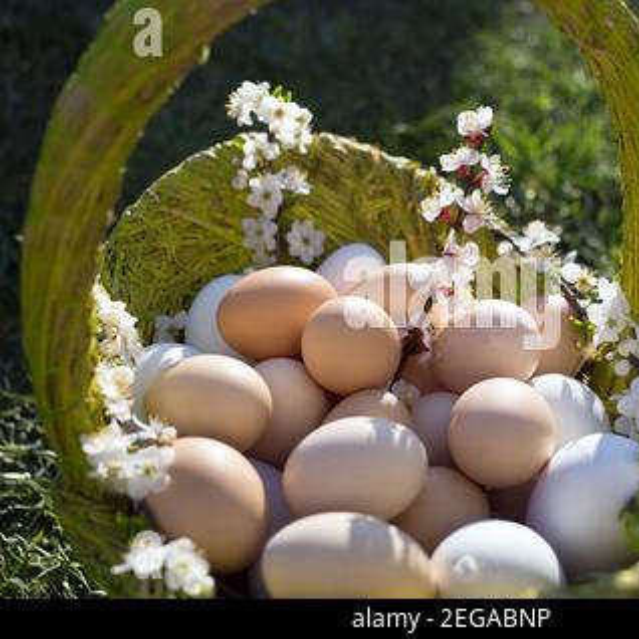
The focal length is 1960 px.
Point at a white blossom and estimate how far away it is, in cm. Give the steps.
Position in the image: (167, 563)
Edges: (129, 549), (211, 579)
Span in pixels = √((211 - 129)² + (579 - 549)²) = 87 px
True span ≈ 2.8 cm
Depth = focal length × true span / span in pixels = 1960 × 2.8 / 87 = 63.1 cm
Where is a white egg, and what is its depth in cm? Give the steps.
Position in the image: (589, 501)
Edges: (567, 573), (609, 433)
Span in pixels = √((609 - 567)² + (573 - 433)²) = 146 px
True span ≈ 5.2 cm
Depth = focal length × true span / span in pixels = 1960 × 5.2 / 146 = 69.8 cm
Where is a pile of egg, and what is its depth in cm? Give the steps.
Position in the image: (372, 453)
Edges: (135, 388), (633, 493)
Span in pixels = √((633 - 135)² + (493 - 388)²) = 509 px
True span ≈ 18.4 cm
Depth = focal length × true span / span in pixels = 1960 × 18.4 / 509 = 70.9 cm
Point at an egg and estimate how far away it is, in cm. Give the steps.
Position in the image: (344, 559)
Edges: (264, 555), (429, 565)
Span in pixels = √((429 - 264)² + (565 - 555)²) = 165 px
True span ≈ 5.4 cm
Depth = focal length × true span / span in pixels = 1960 × 5.4 / 165 = 64.1 cm
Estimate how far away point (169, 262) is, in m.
0.833
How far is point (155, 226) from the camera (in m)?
0.822
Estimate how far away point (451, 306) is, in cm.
77.1
